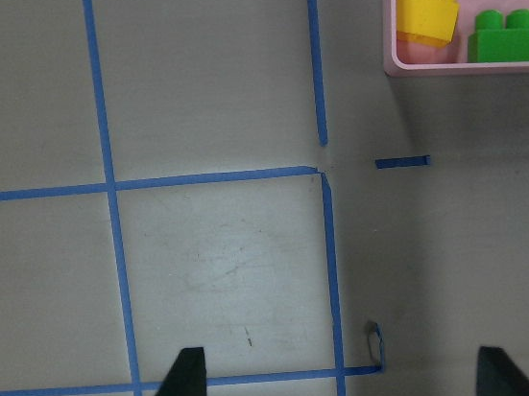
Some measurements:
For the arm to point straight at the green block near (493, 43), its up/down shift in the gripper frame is 0.18m up.
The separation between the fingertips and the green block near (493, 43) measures 0.39m.
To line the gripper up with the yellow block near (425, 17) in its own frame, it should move 0.10m to the right and 0.20m up.
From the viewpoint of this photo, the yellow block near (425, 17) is 0.45m away.
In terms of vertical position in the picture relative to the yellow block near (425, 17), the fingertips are further down.
